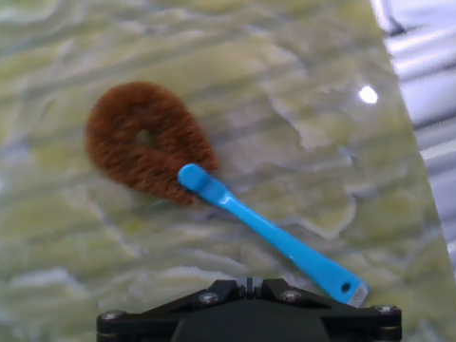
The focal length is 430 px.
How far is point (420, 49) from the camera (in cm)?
36.9
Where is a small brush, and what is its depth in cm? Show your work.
Pixel: (347, 289)
Edge pixels: (180, 170), (363, 300)
Apparent size = sqrt((363 - 180)**2 + (300 - 170)**2) = 224 px
True size ~ 18.3 cm
Distance = focal length * true size / apparent size = 430 * 18.3 / 224 = 35.1 cm
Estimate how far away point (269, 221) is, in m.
0.35
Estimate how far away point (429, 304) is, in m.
0.36
